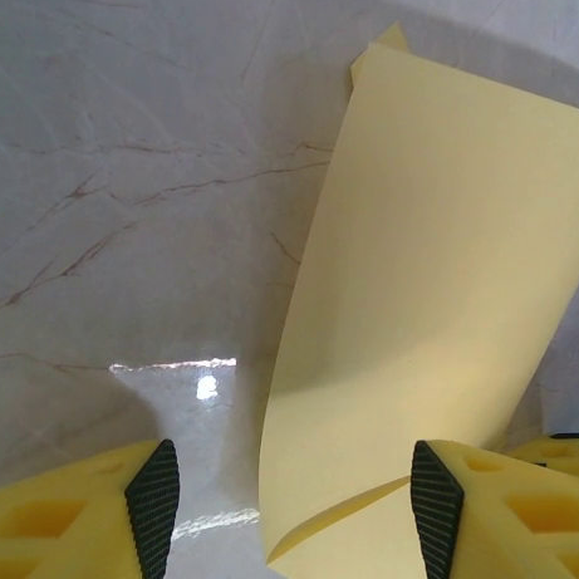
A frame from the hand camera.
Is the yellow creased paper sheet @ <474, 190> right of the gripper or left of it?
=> Right.
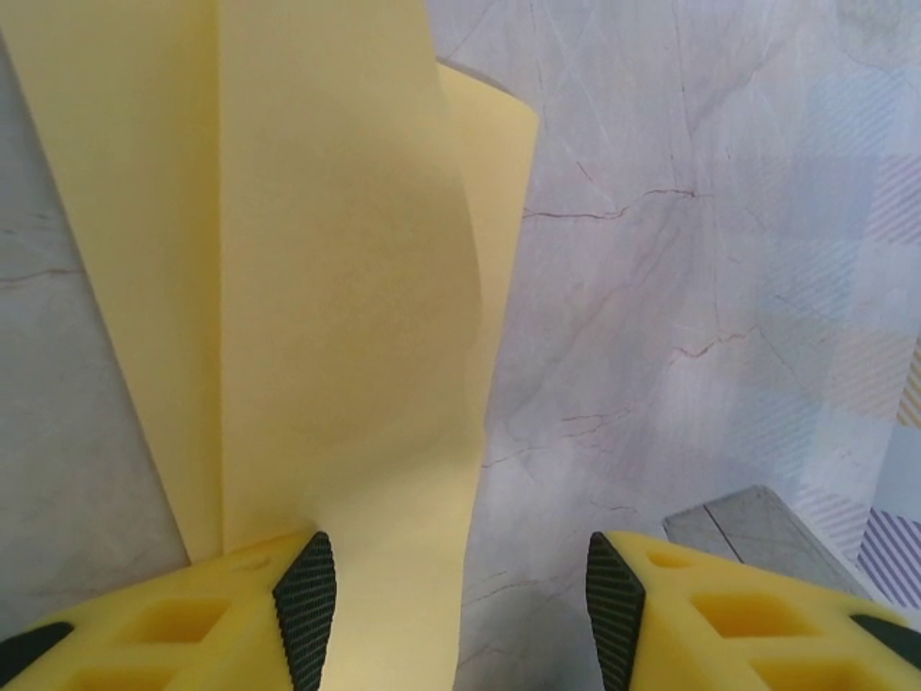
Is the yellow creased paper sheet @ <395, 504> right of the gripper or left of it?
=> Left.
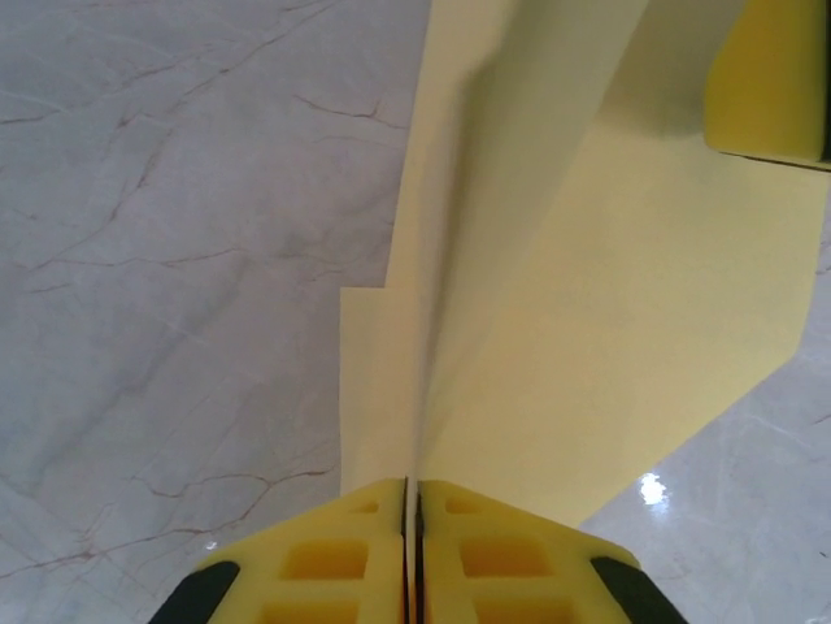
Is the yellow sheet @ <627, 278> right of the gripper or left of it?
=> Right.
